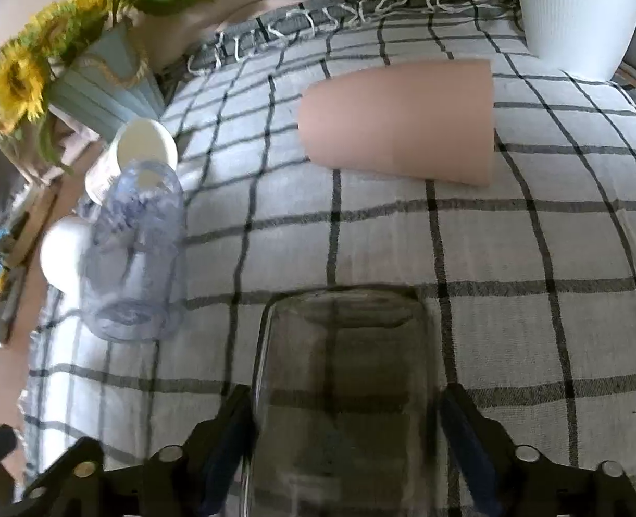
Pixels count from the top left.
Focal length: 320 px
Which one is deeper in the image, point (595, 442) or point (247, 162)?
1) point (595, 442)
2) point (247, 162)
2)
Report the point-to-point distance between point (384, 154) and point (596, 416).
1) 28.9 centimetres
2) 17.2 centimetres
2)
How much distance lies between point (247, 162) and point (492, 146), point to point?
1) 8.1 centimetres
2) 18.6 centimetres
3) 12.3 centimetres
2)
Q: distance between point (601, 315) and point (595, 442)?
1) 2.6 centimetres
2) 1.7 centimetres
3) 6.4 centimetres
4) 4.1 centimetres
3)
Please tell me the depth of point (492, 146) as seen from the camera.
1) 12.6 centimetres
2) 5.9 centimetres
3) 26.9 centimetres
1)
What's farther from the viewpoint: point (601, 315) or point (596, 416)?
1) point (601, 315)
2) point (596, 416)
1)
How far is point (340, 118) from where the picture was taken?
1) 16.3 centimetres
2) 8.5 centimetres
3) 31.3 centimetres
4) 60.1 centimetres
1)
